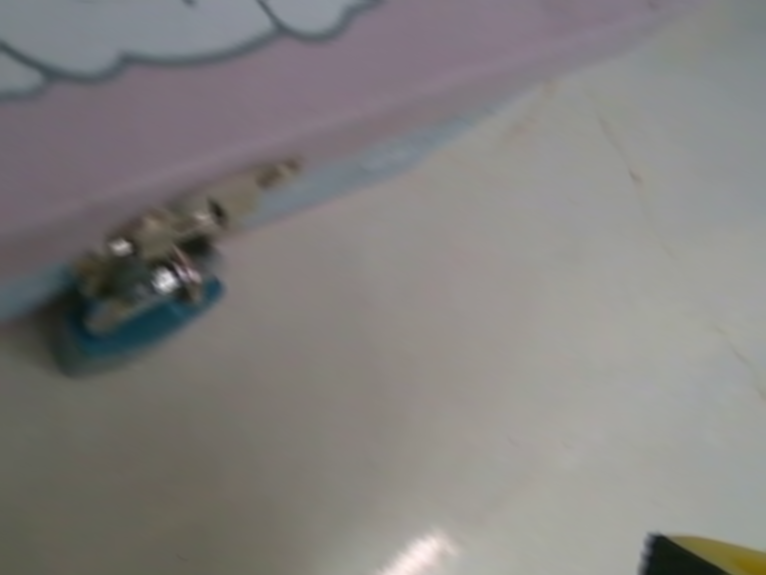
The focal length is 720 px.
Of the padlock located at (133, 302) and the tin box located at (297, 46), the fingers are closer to the padlock.
